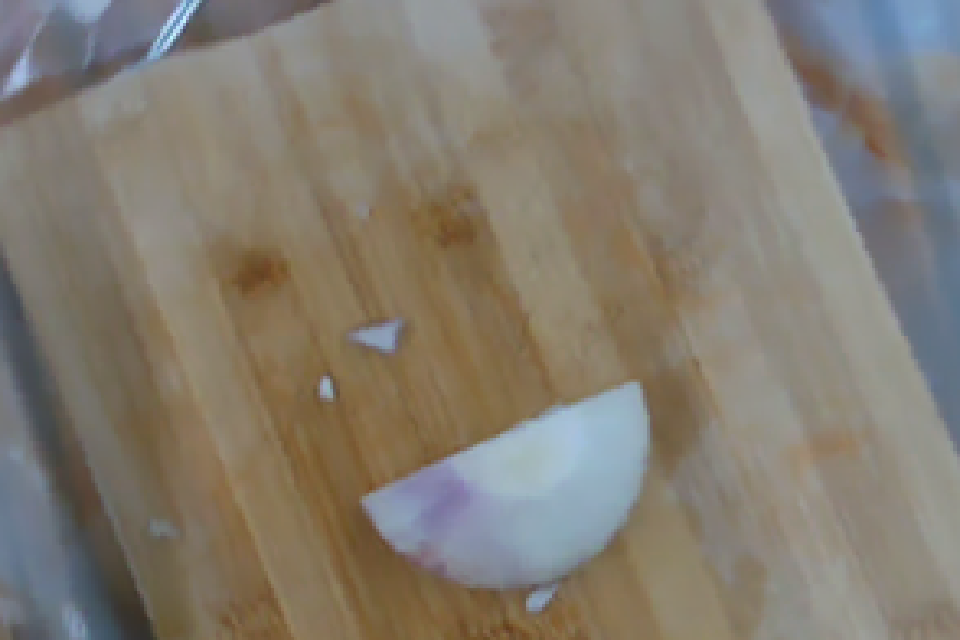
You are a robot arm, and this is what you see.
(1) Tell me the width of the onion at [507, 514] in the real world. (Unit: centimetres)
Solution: It measures about 4.5 centimetres.
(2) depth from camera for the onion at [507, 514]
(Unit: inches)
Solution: The depth is 15.7 inches.
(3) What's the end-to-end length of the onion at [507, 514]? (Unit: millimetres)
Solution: close to 73 millimetres
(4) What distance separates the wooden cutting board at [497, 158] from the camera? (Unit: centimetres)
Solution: The camera is 43.8 centimetres from the wooden cutting board at [497, 158].
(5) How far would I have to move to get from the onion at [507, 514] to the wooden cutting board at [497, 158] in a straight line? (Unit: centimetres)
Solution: approx 11.1 centimetres
